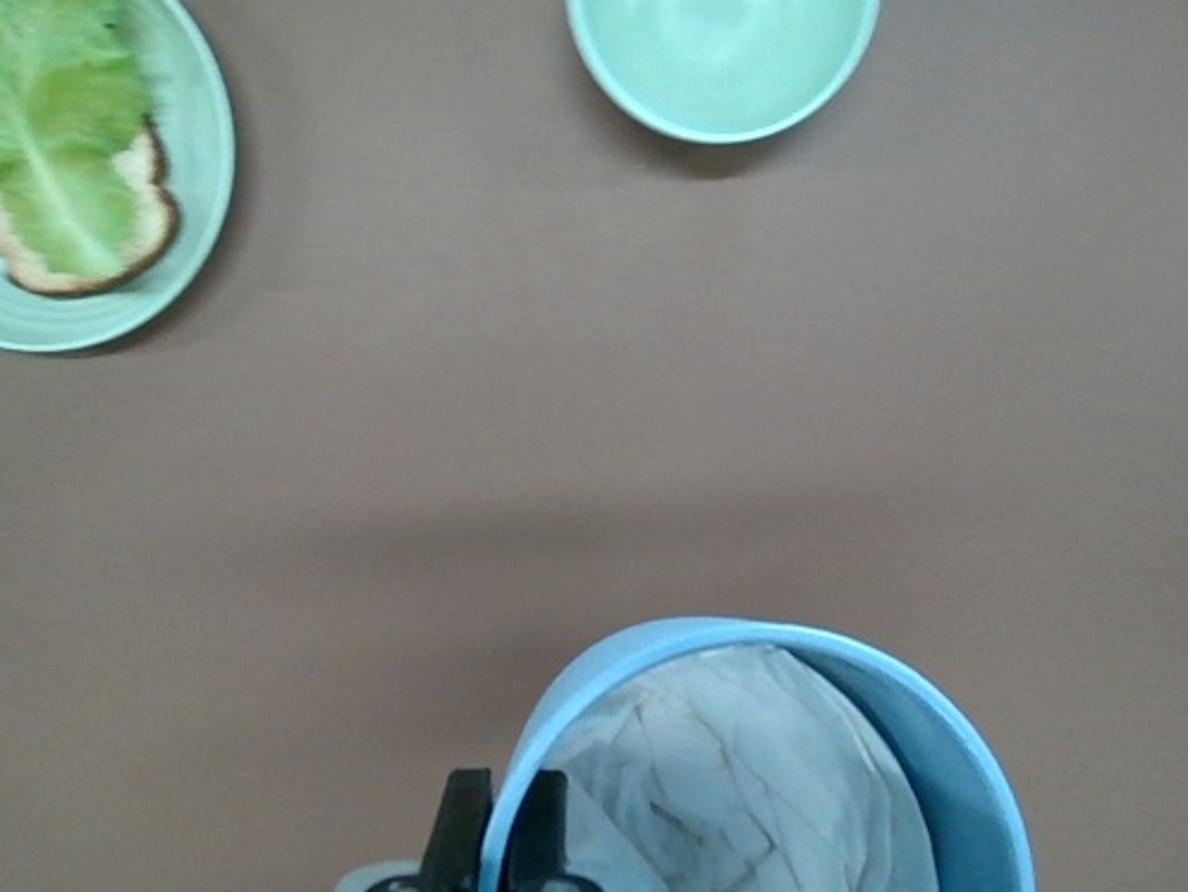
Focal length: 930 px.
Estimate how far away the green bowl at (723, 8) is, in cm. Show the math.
True span ≈ 13.6 cm
Edges: (570, 16), (876, 16)
Span in pixels = 876 − 570 = 306 px
Distance = focal length × true span ÷ span in pixels = 930 × 13.6 ÷ 306 = 41.3 cm
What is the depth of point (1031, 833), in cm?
51.8
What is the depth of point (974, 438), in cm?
48.4
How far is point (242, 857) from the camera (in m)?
0.522
